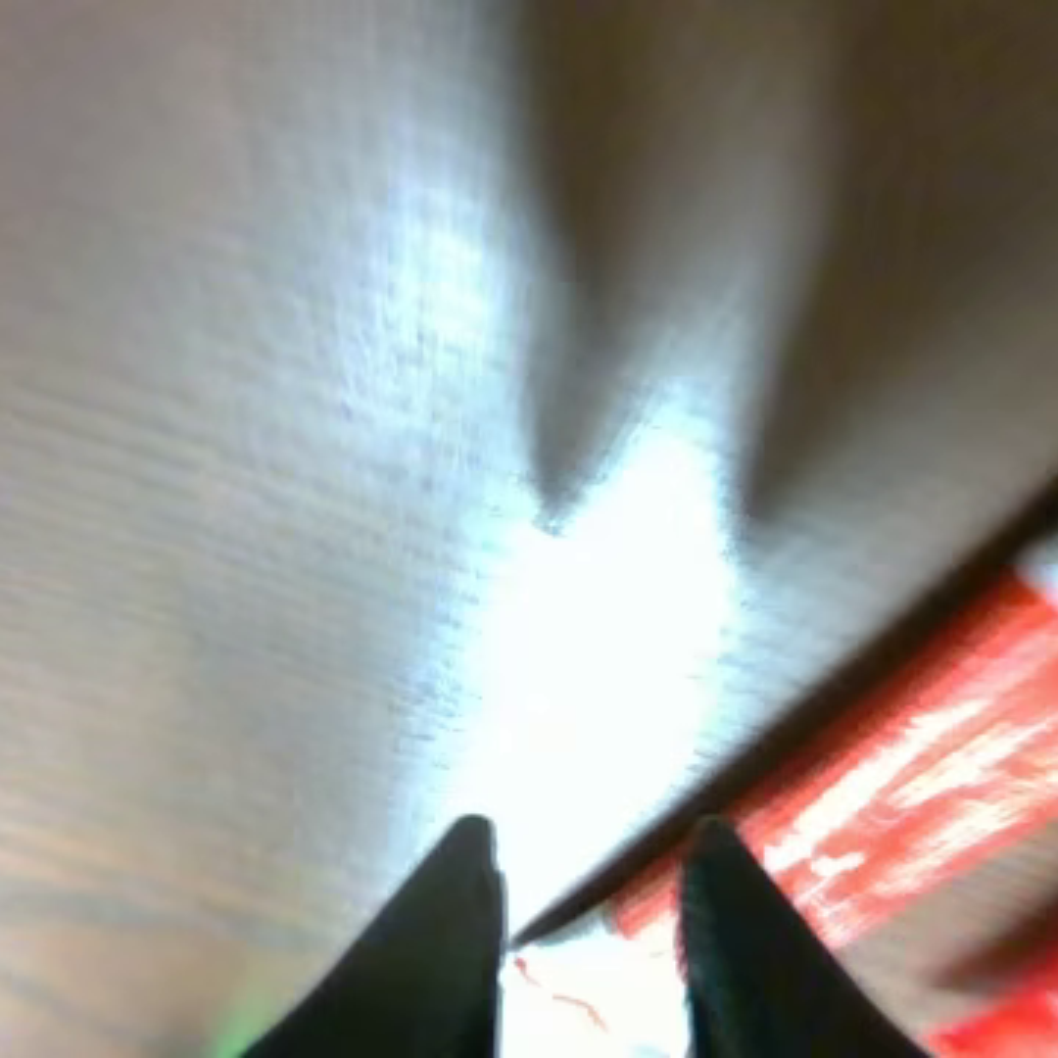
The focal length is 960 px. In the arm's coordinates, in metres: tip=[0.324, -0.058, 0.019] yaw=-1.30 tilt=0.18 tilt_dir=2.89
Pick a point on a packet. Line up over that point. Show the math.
Packet: at (1047, 677)
Going straight down, the gripper lands at: (598, 657)
Error right in the image ≈ 0.052 m
Error up in the image ≈ 0.005 m, ignoring height (the point only appears below the landing spot because of the viewpoint)
Image right, in the arm's axes = (cos(yaw), sin(yaw)) = (cos(-1.30), sin(-1.30)) = (0.267, -0.964)
Image up, in the arm's axes = (-sin(yaw), cos(yaw)) = (0.964, 0.267)
Move = error right * image right + error up * image up = 0.052 * (0.267, -0.964) + 0.005 * (0.964, 0.267) = (0.019, -0.049) m
Target = tip + move = (0.324, -0.058) + (0.019, -0.049) = (0.343, -0.107) m
Distance to move = sqrt(0.019^2 + (-0.049)^2) = 0.053 m
Already lined up (within 0.02 m)? 0.053 >= 0.02, so no
